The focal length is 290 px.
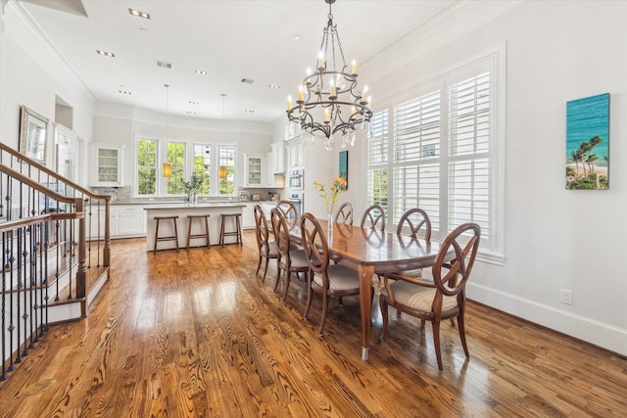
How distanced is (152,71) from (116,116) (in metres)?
2.84

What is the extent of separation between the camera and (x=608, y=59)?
2311 millimetres

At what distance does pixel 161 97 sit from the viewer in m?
6.74

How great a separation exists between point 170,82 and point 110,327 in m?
4.97

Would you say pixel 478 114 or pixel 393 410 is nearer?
pixel 393 410

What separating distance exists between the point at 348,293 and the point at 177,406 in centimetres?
143

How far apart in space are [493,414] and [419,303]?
27.9 inches

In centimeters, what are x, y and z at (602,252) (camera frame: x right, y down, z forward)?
(239, 36, 237)

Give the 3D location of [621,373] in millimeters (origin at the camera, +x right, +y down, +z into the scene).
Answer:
(2161, 1154, 2008)

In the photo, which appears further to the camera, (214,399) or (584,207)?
(584,207)

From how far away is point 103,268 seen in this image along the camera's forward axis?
3.93 meters

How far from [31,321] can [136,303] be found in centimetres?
95

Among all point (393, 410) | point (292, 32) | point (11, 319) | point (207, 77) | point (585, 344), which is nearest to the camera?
point (393, 410)

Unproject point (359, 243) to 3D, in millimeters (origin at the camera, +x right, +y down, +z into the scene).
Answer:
(435, 327, 2734)

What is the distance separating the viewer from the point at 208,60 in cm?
485

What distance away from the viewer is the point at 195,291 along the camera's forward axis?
141 inches

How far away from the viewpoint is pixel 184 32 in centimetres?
400

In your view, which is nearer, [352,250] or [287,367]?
[287,367]

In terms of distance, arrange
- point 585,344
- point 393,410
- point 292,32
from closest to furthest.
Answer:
1. point 393,410
2. point 585,344
3. point 292,32

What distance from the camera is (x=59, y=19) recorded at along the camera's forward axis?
3.73 metres

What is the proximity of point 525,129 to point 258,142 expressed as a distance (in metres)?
7.56

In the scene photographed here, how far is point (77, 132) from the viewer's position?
6039mm

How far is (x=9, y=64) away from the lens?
3504mm
